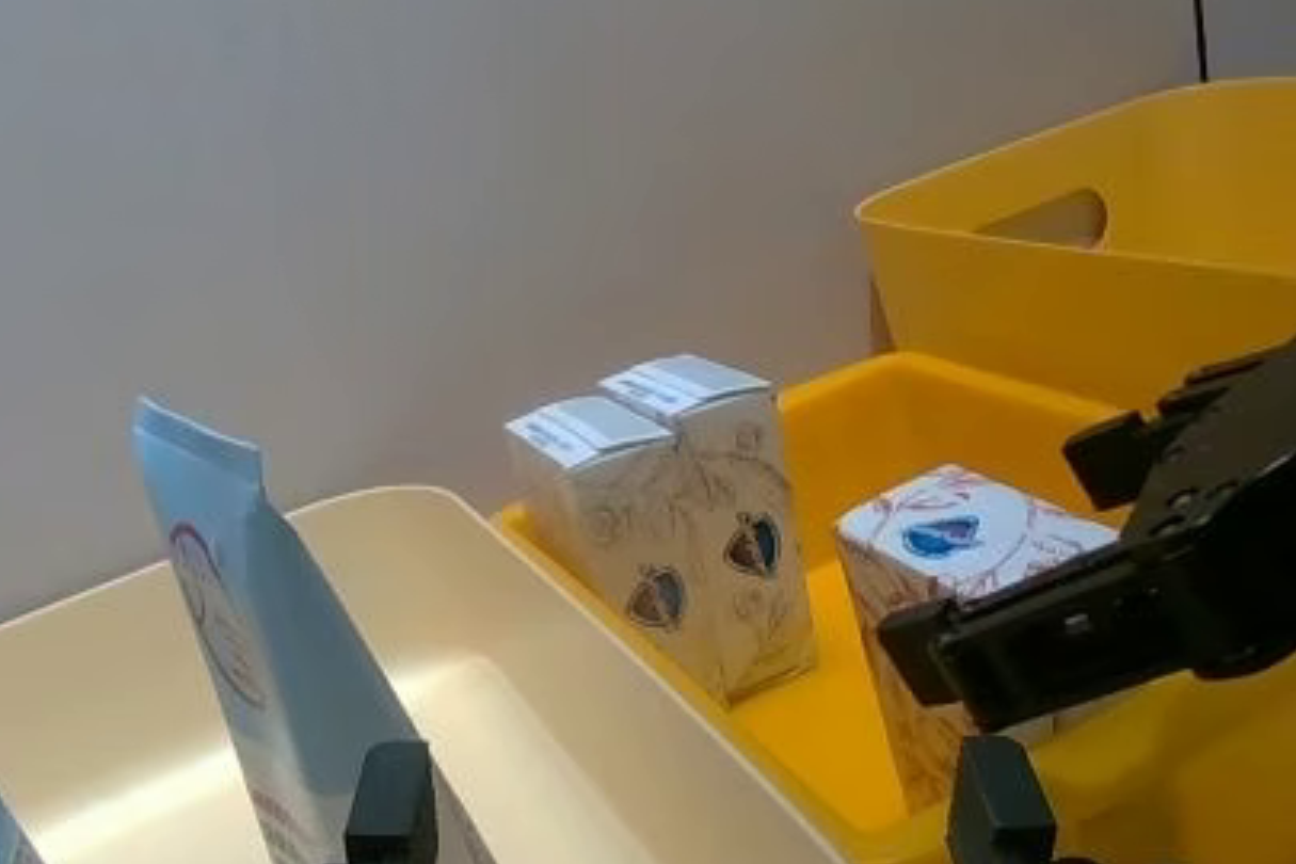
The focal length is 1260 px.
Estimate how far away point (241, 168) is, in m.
0.429
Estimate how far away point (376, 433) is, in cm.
47.5
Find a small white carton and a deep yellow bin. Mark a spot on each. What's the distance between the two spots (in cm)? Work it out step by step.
Small white carton: pixel (715, 408), depth ≈ 37.9 cm
Deep yellow bin: pixel (1227, 779), depth ≈ 26.8 cm
Offset across the image ≈ 13.8 cm
Depth offset = 37.9 - 26.8 = 11.1 cm
Distance = √(offset across the image² + depth offset²) = √(13.8² + 11.1²) = 17.7 cm
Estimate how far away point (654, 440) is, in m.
0.372
